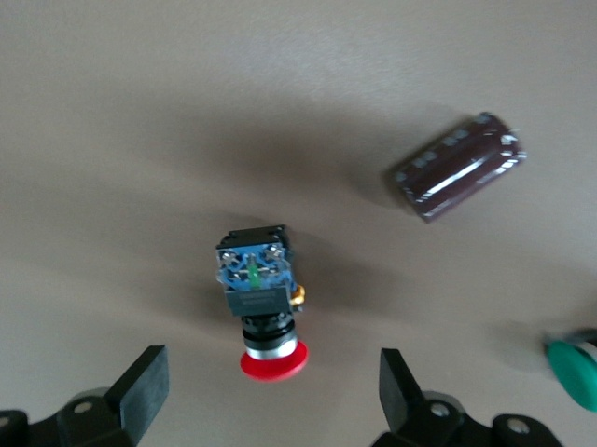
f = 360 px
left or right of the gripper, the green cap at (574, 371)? That's right.
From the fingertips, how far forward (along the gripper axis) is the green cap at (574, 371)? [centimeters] 2.9 centimeters along the approach axis.
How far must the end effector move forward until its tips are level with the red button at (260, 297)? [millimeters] About 23 millimeters along the axis.
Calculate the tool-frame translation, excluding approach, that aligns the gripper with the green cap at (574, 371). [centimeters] It's 16.2 centimeters to the right and 2.5 centimeters down in the gripper's frame.
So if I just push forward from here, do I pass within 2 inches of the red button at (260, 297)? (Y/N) Y
